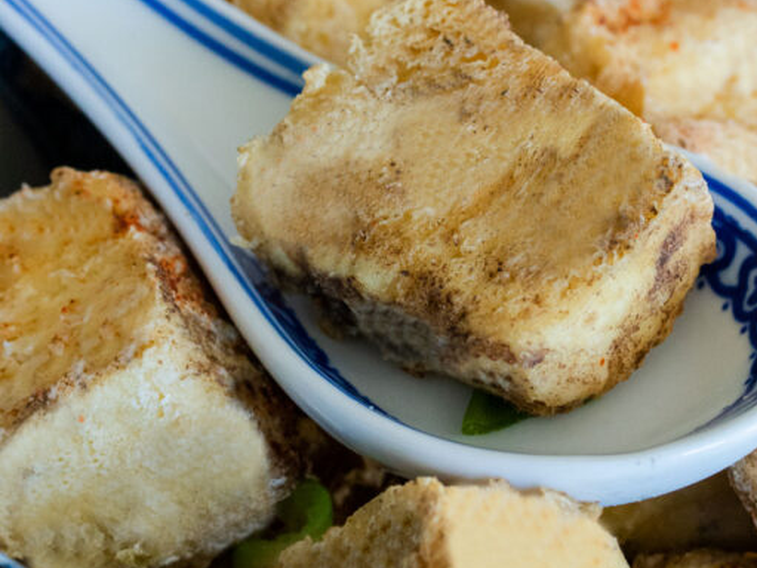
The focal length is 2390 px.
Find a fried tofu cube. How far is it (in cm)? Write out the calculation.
Pixel: (479, 206)
Opposite edges: (292, 111), (679, 307)
Span in the image = √((679 - 292)² + (307 - 111)²) = 434 px
Real span ≈ 3.4 cm
Distance = focal length · real span / span in the image = 2390 · 3.4 / 434 = 18.7 cm
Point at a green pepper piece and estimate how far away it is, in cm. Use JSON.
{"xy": [297, 525], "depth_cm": 19.7}
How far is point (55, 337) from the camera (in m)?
0.19
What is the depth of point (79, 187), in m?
0.20
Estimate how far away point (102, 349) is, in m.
0.19
